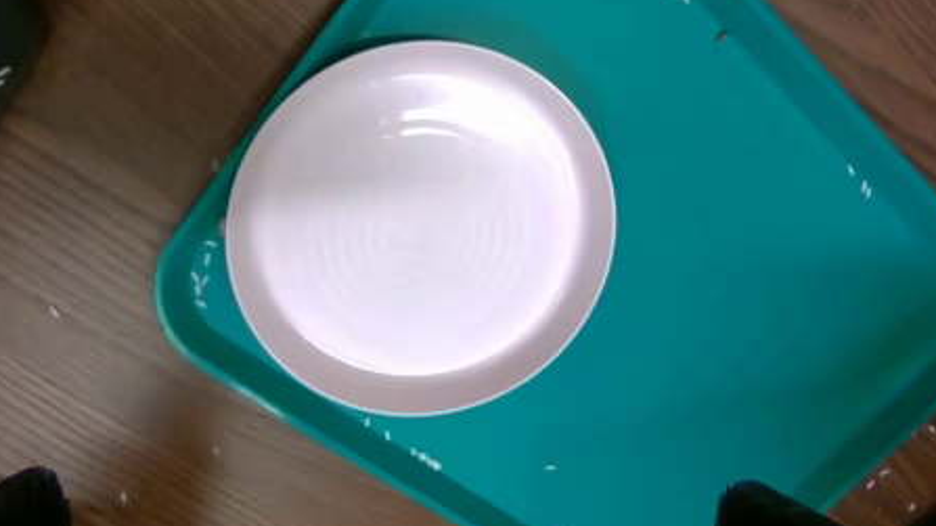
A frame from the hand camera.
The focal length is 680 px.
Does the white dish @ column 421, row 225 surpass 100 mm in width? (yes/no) Yes.
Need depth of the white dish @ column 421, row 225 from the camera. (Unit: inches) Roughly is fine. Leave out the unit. 13
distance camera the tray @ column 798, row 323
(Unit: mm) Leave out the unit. 388
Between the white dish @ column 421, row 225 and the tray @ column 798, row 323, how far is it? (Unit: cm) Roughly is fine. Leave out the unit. 23
